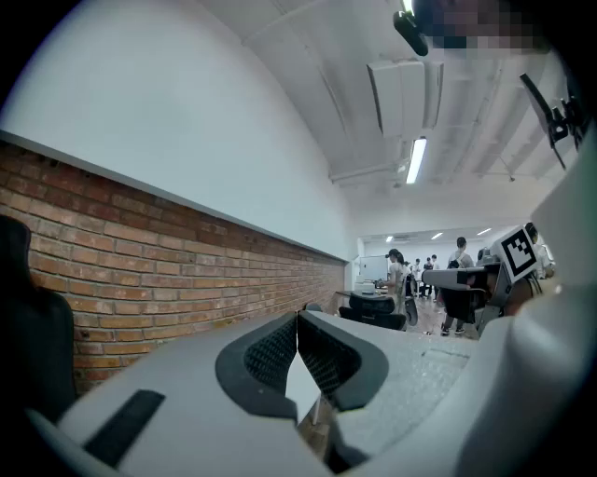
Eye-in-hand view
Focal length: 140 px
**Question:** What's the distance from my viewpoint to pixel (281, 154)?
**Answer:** around 1.111 meters

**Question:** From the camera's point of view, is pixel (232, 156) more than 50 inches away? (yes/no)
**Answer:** no

